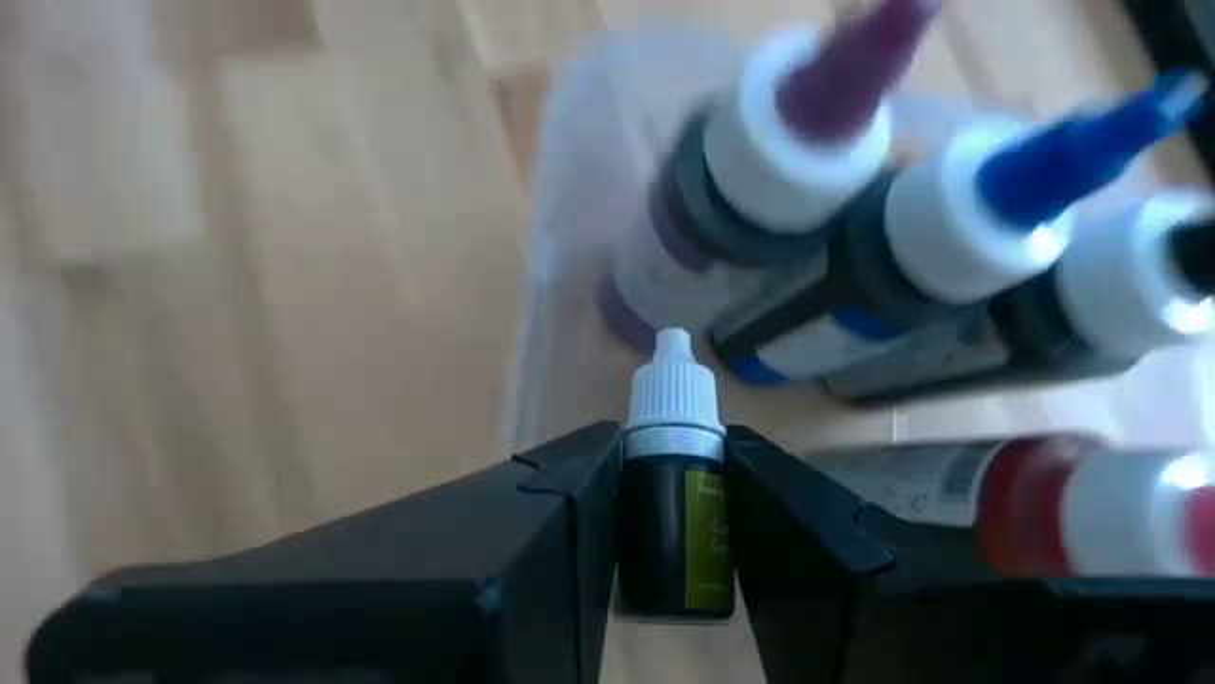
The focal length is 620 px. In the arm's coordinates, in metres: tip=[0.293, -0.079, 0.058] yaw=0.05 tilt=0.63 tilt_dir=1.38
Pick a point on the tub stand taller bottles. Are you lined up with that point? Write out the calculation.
Tub stand taller bottles: at (600, 187)
Where the gripper would land if it went straight down: (678, 448)
Gap right in the picture ≈ -0.005 m
Gap up in the picture ≈ 0.085 m
Picture right, in the arm's axes = (cos(yaw), sin(yaw)) = (cos(0.05), sin(0.05)) = (0.999, 0.050)
Picture up, in the arm's axes = (-sin(yaw), cos(yaw)) = (-0.050, 0.999)
Move = gap right × picture right + gap up × picture up = -0.005 × (0.999, 0.050) + 0.085 × (-0.050, 0.999) = (-0.009, 0.085) m
Target = tip + move = (0.293, -0.079) + (-0.009, 0.085) = (0.284, 0.006) m
Distance to move = √((-0.009)² + 0.085²) = 0.085 m
Lined up (within 0.02 m)? 0.085 ≥ 0.02, so no
